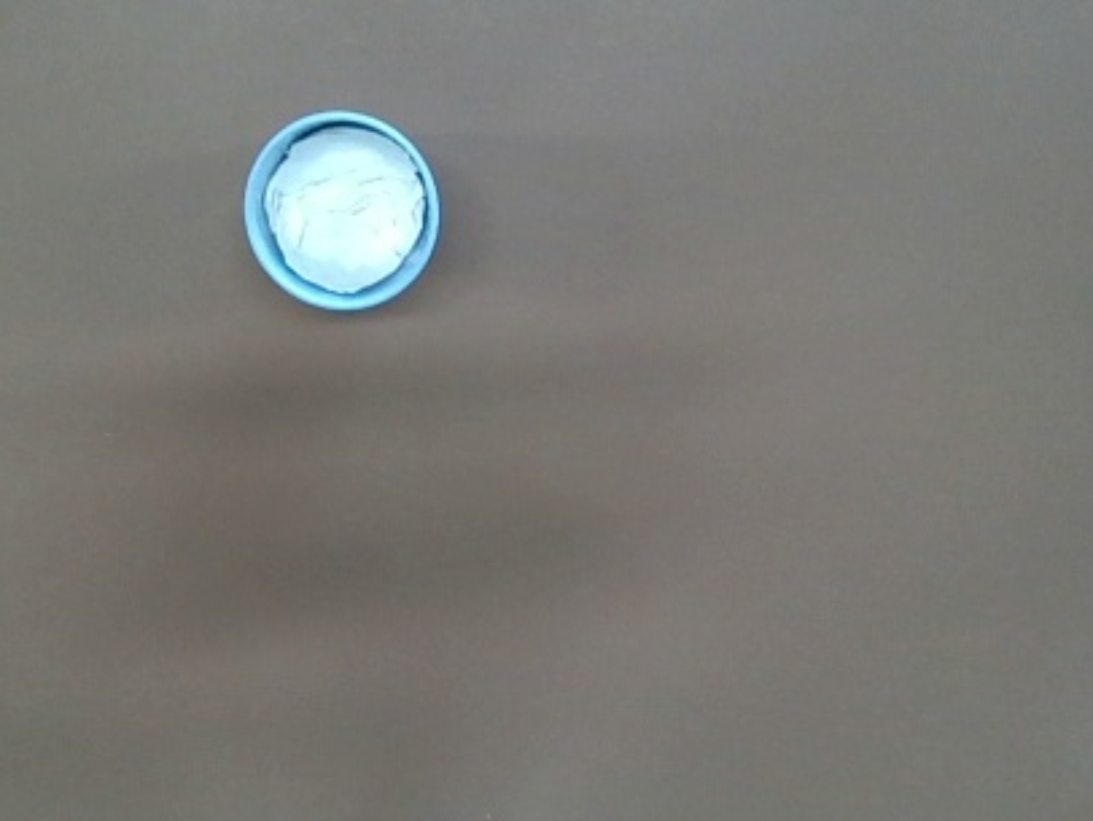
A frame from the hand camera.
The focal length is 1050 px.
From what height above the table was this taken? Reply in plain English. It's 21.0 inches up.
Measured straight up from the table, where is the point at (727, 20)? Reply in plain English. It's 0.0 inches up.
